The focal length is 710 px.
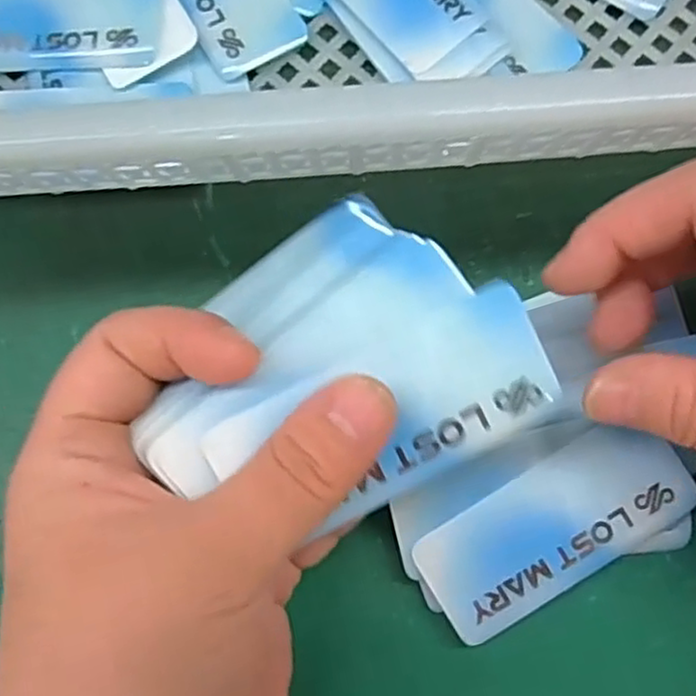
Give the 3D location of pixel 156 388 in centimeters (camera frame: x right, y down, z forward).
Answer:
(-4.6, 1.0, 17.4)

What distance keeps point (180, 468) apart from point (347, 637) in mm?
83

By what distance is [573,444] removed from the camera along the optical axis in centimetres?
20.3

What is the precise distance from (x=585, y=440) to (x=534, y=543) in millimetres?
34

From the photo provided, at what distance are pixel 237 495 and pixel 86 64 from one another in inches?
7.30

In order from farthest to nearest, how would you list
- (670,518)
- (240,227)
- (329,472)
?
1. (240,227)
2. (670,518)
3. (329,472)

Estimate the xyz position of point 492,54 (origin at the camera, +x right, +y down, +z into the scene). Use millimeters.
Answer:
(51, -103, 248)

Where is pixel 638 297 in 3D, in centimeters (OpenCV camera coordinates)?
(7.7, -1.3, 18.3)

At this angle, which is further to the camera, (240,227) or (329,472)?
(240,227)

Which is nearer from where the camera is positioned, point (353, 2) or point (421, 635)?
point (421, 635)

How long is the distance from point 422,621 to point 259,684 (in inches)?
2.96

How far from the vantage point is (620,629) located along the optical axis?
0.673 ft

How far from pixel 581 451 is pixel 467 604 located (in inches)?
2.19

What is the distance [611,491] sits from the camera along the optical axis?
20.1 centimetres

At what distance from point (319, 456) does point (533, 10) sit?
19.5 cm

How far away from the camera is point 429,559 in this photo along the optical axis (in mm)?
204

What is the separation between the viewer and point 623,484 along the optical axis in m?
0.202

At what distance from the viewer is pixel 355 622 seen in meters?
0.210

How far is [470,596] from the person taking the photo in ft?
0.663

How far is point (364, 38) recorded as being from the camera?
25.8cm

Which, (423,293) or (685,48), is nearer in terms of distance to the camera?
(423,293)

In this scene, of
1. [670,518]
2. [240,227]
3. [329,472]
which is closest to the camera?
[329,472]

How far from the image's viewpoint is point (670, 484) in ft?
0.656
